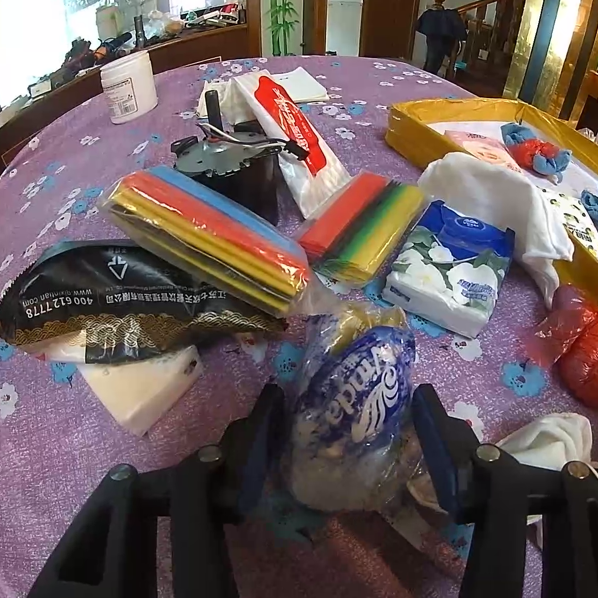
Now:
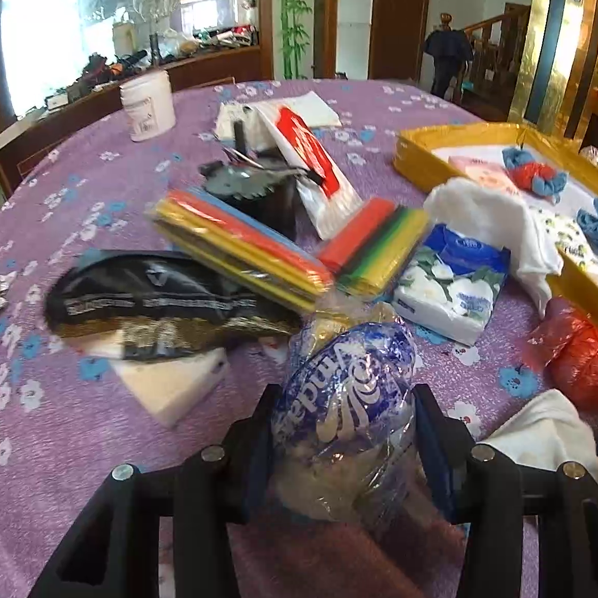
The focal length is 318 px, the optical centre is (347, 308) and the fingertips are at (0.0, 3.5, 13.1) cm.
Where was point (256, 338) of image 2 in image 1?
[231, 334]
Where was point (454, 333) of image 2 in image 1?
[454, 324]
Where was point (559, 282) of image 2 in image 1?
[568, 268]
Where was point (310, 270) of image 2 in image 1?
[285, 258]
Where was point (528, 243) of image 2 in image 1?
[536, 224]
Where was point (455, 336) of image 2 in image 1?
[456, 327]
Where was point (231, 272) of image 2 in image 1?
[192, 264]
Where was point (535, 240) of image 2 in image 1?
[544, 221]
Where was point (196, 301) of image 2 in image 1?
[161, 294]
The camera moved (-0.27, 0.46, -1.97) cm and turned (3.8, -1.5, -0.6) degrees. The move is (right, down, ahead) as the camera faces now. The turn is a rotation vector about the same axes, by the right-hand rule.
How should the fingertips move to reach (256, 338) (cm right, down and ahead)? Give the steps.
In image 1: (231, 334)
Lens distortion: too large to triangulate
Depth ~ 16.1 cm
Right of the camera ~ -4.8 cm
Down from the camera ~ 1.5 cm
From the fingertips = (right, down, depth) - fingertips = (-4.8, 1.5, 16.1) - (0.0, 3.5, 13.1) = (-4.8, -2.0, 3.0) cm
Between the fingers? no
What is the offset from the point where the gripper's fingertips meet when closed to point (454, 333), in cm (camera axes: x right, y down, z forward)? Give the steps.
In image 1: (454, 324)
Lens distortion: small
Without the rotation = (454, 324) rotated by (-3.8, 1.5, 0.6) degrees = (464, 347)
Shift in y = 347 - 333 = 14 px
Pixels from centre = 347 - 308 = 39 px
Depth = (focal length * move down - pixels from centre * move ahead) / shift = (318 * 0.46 - 39 * (-1.97)) / 14 = (146.28 - (-76.83)) / 14 = 223.11 / 14 = 15.9 cm
Right of the camera ~ 5.6 cm
Down from the camera ~ 1.3 cm
From the fingertips = (right, down, depth) - fingertips = (5.6, 1.3, 15.9) - (0.0, 3.5, 13.1) = (5.6, -2.2, 2.8) cm
Between the fingers? no
